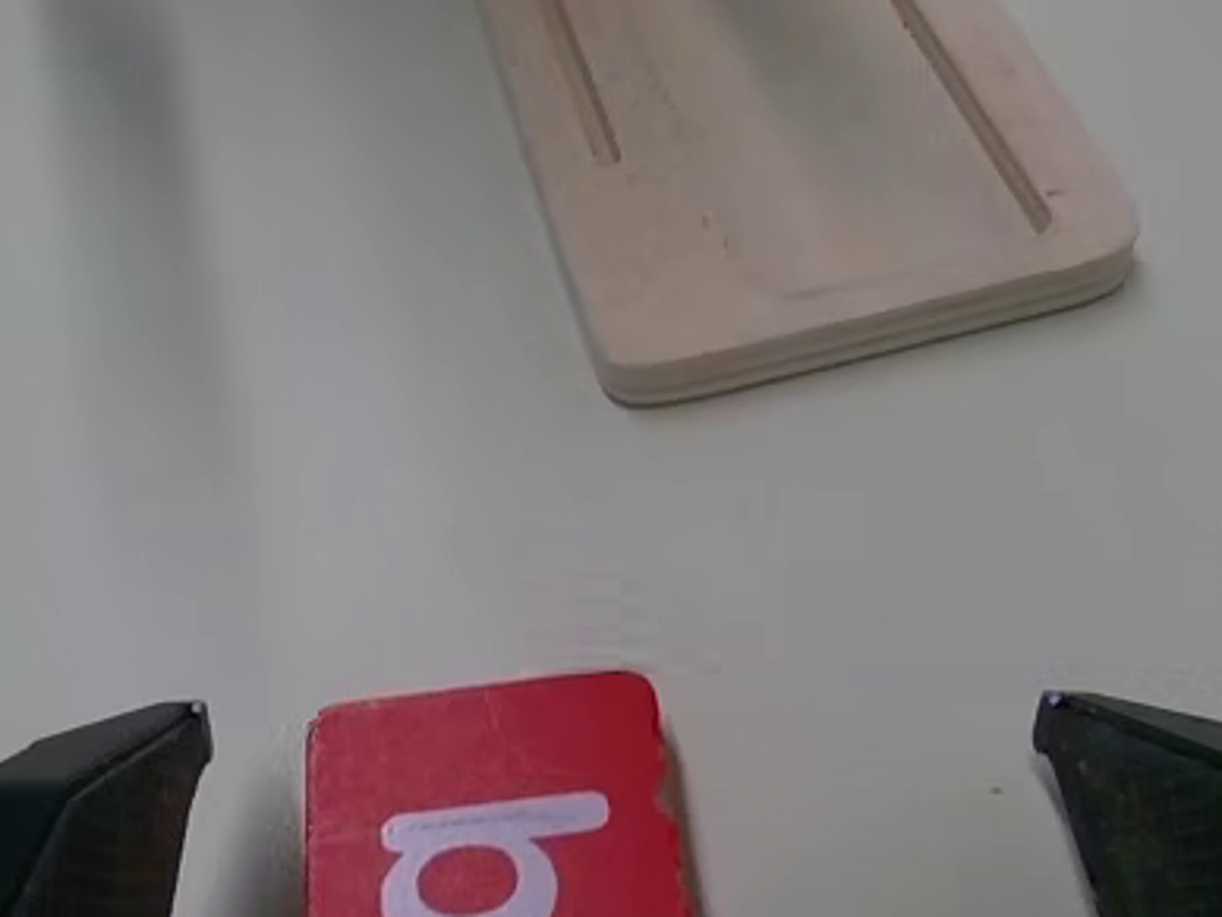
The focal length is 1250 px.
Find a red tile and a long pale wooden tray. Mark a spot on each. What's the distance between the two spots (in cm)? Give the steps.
Red tile: at (502, 915), depth ~ 9.8 cm
Long pale wooden tray: at (810, 159), depth ~ 15.3 cm
Difference in the image plane ~ 8.9 cm
Depth difference = 15.3 - 9.8 = 5.5 cm
Straight-line distance = sqrt(difference in the image plane**2 + depth difference**2) = sqrt(8.9**2 + 5.5**2) = 10.5 cm
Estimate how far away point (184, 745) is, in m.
0.09
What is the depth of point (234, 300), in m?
0.16
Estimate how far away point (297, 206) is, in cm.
16.4
